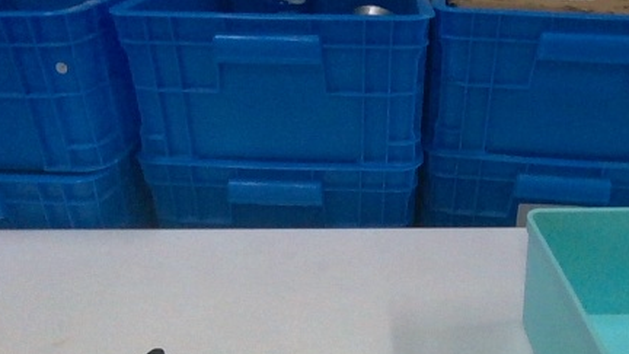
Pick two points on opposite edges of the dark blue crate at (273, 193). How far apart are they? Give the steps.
Real span ≈ 29.4 cm
Endpoints: (153, 193), (414, 194)
Apparent span = √((414 − 153)² + (194 − 193)²) = 261 px
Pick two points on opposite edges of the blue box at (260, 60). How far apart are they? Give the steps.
Real span ≈ 29.2 cm
Endpoints: (130, 60), (424, 60)
Apparent span = 424 − 130 = 294 px
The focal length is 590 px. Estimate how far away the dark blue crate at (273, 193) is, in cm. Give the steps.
Depth = focal length × real span / apparent span = 590 × 29.4 / 261 = 66.5 cm
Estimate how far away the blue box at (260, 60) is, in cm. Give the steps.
Depth = focal length × real span / apparent span = 590 × 29.2 / 294 = 58.6 cm
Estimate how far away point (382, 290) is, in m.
0.528
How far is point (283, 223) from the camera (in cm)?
67.5
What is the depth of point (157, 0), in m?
0.649
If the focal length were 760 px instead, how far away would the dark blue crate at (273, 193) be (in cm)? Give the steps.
Depth = focal length × real span / apparent span = 760 × 29.4 / 261 = 85.6 cm
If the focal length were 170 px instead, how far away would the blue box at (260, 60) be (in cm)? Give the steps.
Depth = focal length × real span / apparent span = 170 × 29.2 / 294 = 16.9 cm
